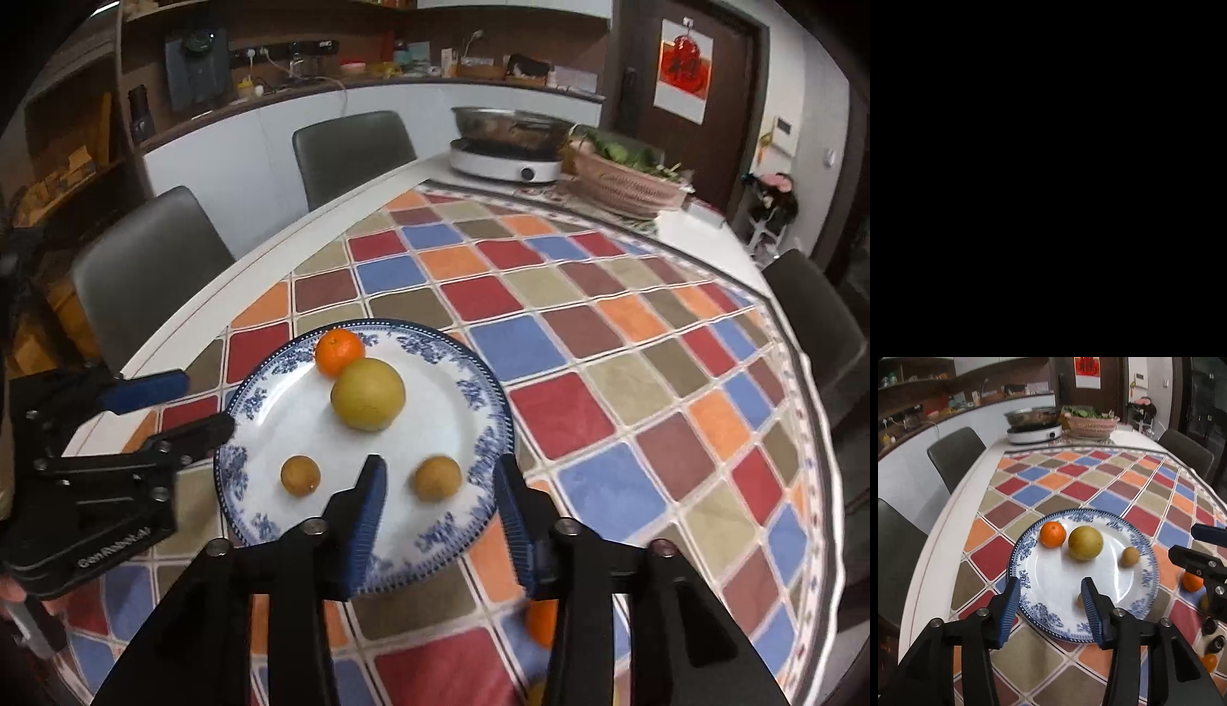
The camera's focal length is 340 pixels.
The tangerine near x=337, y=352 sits 24.0cm from the camera.
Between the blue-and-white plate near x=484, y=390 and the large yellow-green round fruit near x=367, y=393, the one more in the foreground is the large yellow-green round fruit.
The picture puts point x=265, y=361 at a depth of 25.9cm.
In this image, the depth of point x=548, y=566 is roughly 7.0cm.
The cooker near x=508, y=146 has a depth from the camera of 52.8cm.
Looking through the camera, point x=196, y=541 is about 16.9cm away.
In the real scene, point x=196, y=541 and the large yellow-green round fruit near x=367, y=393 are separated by 17.2cm, point to point.
